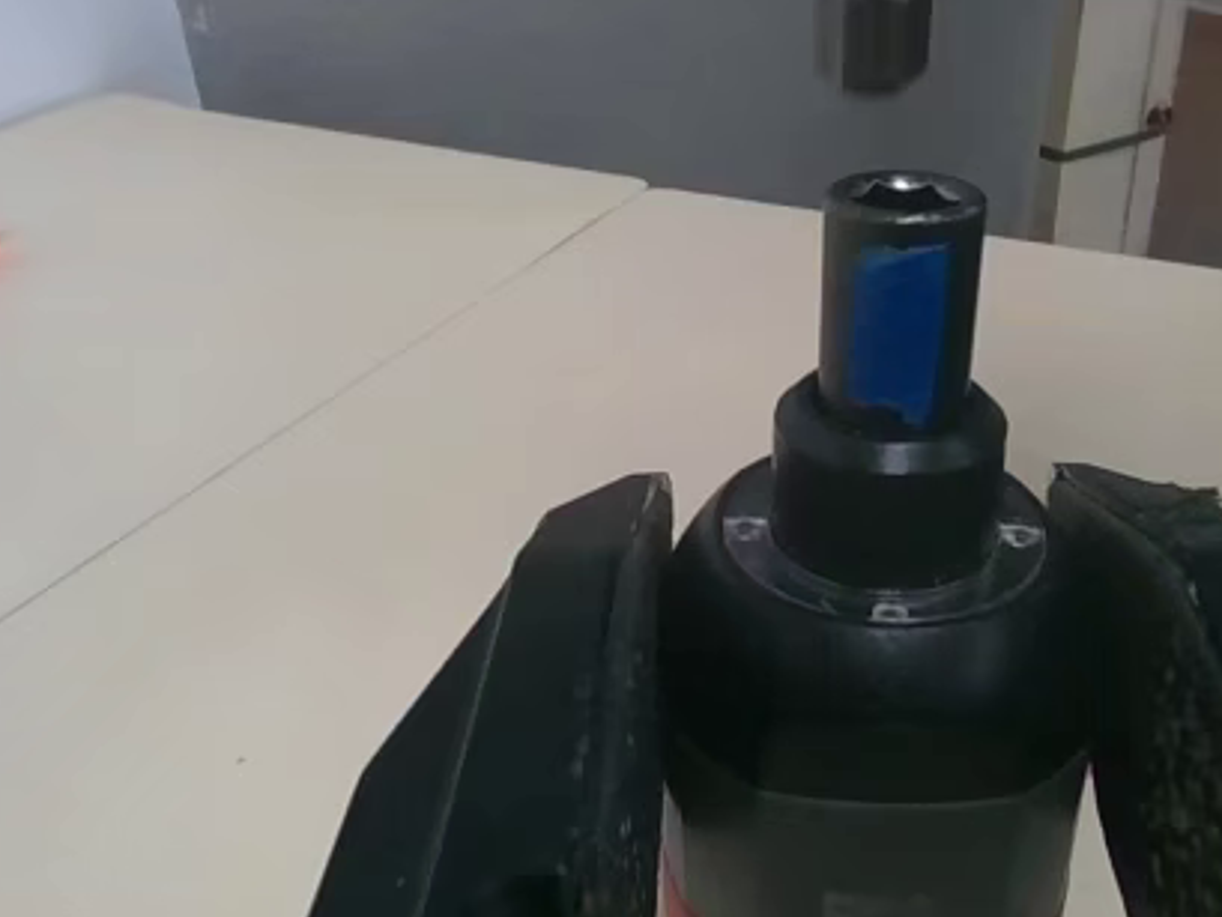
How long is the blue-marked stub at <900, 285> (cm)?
1.1 centimetres
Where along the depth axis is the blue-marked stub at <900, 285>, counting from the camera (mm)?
74 millimetres
